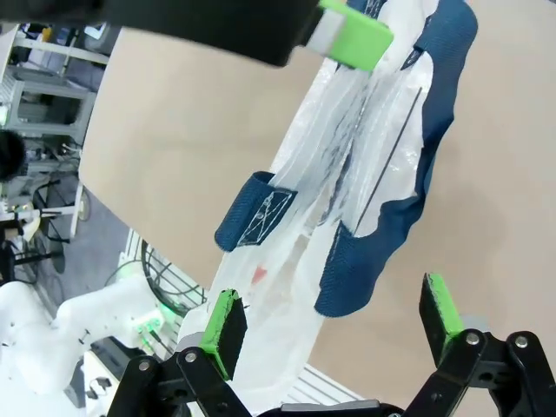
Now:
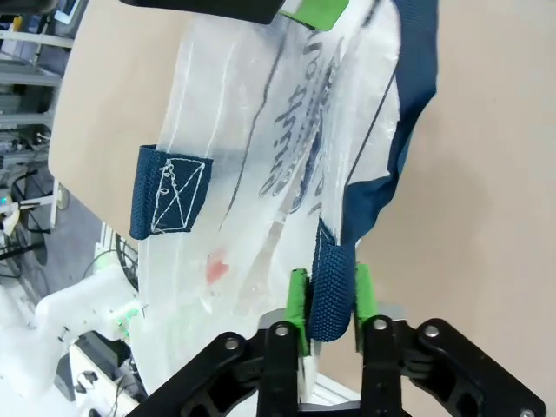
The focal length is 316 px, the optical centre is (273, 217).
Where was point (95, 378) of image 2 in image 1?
[109, 384]
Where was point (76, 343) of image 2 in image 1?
[91, 350]
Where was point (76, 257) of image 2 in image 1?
[95, 268]
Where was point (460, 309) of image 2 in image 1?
hidden
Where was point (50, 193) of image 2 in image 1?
[72, 203]
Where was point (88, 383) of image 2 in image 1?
[100, 389]
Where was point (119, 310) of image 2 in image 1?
[140, 318]
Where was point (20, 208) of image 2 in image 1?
[41, 215]
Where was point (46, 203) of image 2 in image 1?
[67, 213]
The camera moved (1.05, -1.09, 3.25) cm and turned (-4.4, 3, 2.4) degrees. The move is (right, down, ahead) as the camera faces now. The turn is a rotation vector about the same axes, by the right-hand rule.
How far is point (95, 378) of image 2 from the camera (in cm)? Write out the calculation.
Same point in image 1: (109, 384)
Lens distortion: too large to triangulate
Depth by eye ≈ 75.5 cm
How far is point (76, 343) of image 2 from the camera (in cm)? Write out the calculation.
Same point in image 1: (91, 350)
Lens distortion: too large to triangulate
Depth by eye ≈ 79.8 cm
